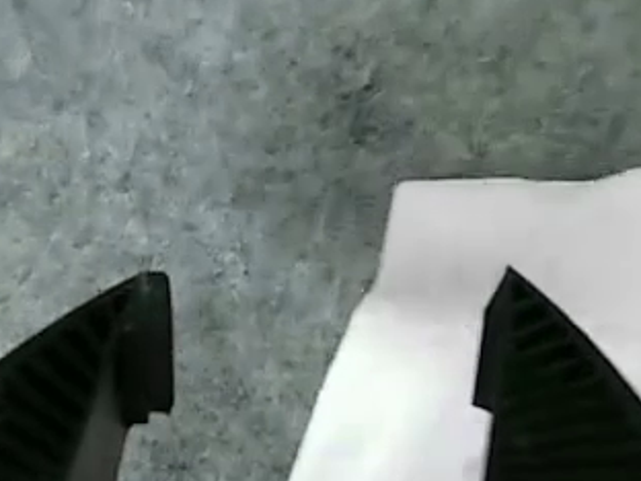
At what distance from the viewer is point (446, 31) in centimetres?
14.2

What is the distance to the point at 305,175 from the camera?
0.148 meters

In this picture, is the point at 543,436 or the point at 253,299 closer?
the point at 543,436

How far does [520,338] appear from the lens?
117 mm

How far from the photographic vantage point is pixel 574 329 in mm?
119

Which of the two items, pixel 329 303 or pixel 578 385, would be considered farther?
pixel 329 303

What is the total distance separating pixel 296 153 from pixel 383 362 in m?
0.040

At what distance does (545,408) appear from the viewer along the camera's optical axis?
104mm

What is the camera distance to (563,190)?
0.152m

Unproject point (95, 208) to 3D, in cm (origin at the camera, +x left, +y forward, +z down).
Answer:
(3.6, 14.6, -0.5)

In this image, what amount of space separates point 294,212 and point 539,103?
41 millimetres

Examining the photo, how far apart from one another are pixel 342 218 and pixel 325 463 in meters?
0.046

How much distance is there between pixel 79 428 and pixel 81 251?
54 millimetres

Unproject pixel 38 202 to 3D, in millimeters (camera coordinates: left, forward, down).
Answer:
(45, 144, -6)

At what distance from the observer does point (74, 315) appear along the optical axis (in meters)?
0.118

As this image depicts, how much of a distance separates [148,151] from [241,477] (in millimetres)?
63

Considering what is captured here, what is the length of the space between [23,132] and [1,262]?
22 mm

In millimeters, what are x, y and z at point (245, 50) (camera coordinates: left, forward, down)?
(11, 139, -29)

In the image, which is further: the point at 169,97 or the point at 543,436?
the point at 169,97

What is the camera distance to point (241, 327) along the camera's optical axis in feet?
0.518

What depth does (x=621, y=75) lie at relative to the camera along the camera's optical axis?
148 millimetres
